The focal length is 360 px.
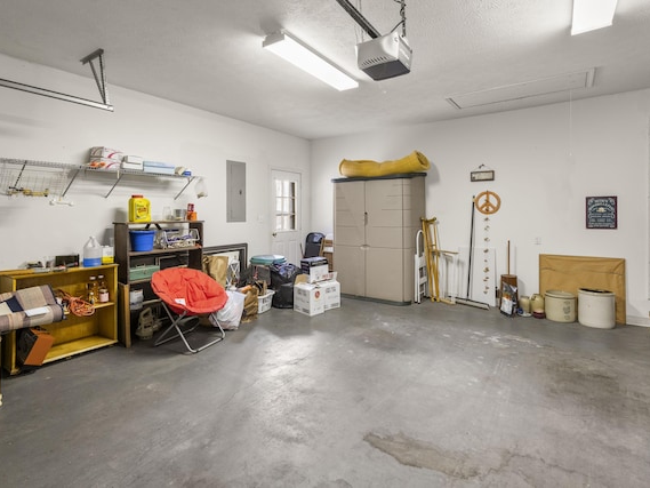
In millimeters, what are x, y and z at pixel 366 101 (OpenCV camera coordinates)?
(554, -1932, 4891)

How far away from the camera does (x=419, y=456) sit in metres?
2.13

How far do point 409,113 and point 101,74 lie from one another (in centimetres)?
404

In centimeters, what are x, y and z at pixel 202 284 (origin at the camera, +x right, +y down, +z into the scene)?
(-144, 47, 422)

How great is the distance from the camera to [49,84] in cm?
362

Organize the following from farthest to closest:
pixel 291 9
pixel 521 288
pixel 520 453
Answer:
pixel 521 288
pixel 291 9
pixel 520 453

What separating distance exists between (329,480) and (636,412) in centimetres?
229

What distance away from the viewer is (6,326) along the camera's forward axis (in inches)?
104

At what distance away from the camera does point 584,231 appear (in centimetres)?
495

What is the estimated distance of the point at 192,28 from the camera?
2.93m

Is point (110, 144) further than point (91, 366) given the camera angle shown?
Yes

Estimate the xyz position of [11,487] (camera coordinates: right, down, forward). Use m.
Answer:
(-1.63, 1.27, 1.85)

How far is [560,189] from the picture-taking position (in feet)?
16.7

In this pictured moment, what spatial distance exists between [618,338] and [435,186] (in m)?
3.15

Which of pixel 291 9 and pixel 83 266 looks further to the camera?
pixel 83 266

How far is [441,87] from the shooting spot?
438cm

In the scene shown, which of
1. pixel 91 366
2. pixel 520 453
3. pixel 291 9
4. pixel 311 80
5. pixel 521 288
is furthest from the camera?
pixel 521 288

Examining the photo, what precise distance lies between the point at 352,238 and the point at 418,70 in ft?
9.52

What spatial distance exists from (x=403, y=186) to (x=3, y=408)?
510 centimetres

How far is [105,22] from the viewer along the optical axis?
111 inches

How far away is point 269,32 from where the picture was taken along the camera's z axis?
3008mm

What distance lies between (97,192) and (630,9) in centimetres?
517

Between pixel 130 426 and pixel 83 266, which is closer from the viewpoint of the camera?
pixel 130 426
